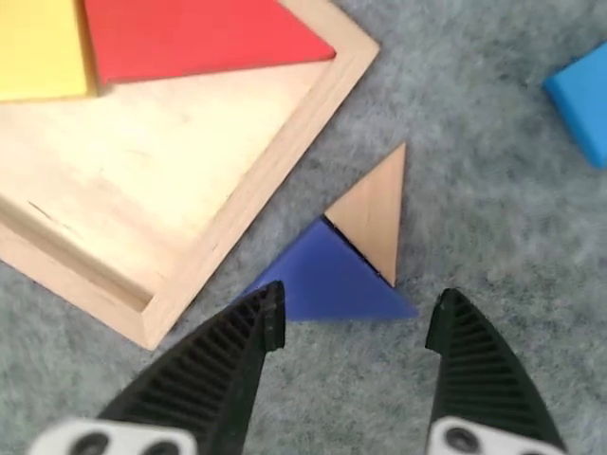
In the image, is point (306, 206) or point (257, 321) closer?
point (257, 321)

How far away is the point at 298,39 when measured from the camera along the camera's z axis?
12.7 cm

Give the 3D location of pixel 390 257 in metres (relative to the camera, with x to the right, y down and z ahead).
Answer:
(0.026, 0.010, 0.142)

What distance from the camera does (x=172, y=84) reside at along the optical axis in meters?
0.132

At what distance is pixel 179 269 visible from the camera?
13.6 cm

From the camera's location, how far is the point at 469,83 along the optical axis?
0.469 feet

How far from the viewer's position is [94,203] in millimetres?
137

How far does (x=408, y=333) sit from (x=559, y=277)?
0.195 feet

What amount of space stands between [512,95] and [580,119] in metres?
0.023

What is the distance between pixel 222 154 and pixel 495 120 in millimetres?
92

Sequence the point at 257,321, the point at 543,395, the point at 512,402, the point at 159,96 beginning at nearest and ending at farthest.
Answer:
the point at 512,402, the point at 257,321, the point at 159,96, the point at 543,395

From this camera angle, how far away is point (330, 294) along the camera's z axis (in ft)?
0.465

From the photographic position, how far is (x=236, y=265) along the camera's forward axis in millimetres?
145

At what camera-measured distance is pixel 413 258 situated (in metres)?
0.151

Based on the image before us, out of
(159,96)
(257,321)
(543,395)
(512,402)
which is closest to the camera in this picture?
(512,402)

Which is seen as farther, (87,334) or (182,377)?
(87,334)

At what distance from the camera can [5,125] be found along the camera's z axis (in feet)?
0.427

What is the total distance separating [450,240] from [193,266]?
88 mm

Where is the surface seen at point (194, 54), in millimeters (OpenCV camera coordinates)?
(-34, -50, 125)

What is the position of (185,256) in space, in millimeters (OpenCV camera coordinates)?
(-41, 9, 136)

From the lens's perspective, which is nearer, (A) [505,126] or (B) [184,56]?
(B) [184,56]

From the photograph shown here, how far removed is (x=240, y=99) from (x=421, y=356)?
0.110m

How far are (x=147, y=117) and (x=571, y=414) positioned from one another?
0.626ft
